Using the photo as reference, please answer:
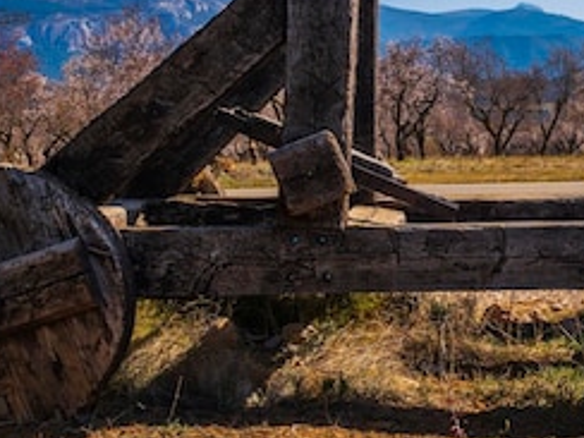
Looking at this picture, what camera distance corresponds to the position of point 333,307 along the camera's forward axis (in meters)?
6.81

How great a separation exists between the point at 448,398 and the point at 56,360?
2.00m

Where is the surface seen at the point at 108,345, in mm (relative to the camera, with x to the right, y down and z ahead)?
(-847, 593, 4888)

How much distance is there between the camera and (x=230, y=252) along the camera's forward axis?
501 centimetres

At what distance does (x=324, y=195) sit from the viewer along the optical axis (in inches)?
186

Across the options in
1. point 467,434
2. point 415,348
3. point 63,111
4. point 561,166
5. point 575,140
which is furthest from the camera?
point 575,140

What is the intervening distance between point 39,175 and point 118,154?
1.50 ft

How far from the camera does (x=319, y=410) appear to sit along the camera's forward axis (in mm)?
5129

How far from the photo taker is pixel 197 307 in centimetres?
680

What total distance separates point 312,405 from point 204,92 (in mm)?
1730

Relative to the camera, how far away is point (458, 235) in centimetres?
485

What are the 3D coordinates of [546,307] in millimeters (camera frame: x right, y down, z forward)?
(1966, 692, 7423)

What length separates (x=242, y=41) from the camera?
202 inches

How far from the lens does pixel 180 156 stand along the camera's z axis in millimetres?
6352

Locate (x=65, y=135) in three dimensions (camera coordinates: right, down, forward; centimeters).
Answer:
(-978, -376, 4501)

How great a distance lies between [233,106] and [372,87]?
129 cm

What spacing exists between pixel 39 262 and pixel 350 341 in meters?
2.14

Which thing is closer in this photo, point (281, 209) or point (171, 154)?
point (281, 209)

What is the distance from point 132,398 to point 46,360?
568 mm

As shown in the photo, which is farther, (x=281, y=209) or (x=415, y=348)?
(x=415, y=348)

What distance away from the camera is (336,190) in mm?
4724

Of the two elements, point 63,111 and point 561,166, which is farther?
point 63,111

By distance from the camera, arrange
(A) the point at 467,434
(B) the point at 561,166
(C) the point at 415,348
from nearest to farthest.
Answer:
(A) the point at 467,434 → (C) the point at 415,348 → (B) the point at 561,166
